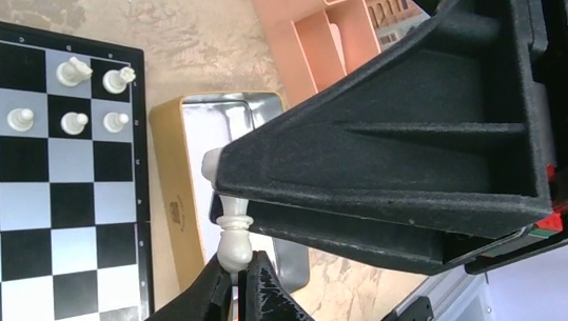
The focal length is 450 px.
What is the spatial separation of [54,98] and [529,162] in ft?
1.01

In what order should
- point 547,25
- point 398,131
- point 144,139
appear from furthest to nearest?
point 144,139 > point 547,25 > point 398,131

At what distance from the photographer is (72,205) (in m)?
0.32

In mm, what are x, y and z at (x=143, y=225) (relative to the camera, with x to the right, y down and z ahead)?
(-112, 52, 354)

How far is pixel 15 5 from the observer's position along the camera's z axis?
323mm

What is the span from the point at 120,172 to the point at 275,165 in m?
0.26

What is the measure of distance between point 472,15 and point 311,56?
359 millimetres

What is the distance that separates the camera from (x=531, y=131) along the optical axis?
4.56 inches

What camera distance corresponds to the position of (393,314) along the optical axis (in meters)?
0.60

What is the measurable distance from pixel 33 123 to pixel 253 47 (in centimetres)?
24.3

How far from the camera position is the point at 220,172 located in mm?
113

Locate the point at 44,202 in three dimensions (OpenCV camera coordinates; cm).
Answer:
(-16.5, 2.9, 30.5)

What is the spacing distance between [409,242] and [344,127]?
0.165ft

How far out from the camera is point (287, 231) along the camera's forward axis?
0.460ft

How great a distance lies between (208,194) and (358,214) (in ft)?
0.85

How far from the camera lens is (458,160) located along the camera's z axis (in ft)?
0.41

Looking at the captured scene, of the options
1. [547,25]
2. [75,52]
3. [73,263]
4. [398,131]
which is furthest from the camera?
[75,52]

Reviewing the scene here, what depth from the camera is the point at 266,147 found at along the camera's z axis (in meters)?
0.12

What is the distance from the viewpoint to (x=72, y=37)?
33.3 cm

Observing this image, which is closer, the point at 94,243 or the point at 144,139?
the point at 94,243

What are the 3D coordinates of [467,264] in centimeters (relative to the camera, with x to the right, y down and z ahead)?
(6.5, 3.7, 16.1)

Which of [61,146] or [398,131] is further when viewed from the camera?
[61,146]

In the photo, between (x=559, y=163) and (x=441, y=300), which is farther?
(x=441, y=300)
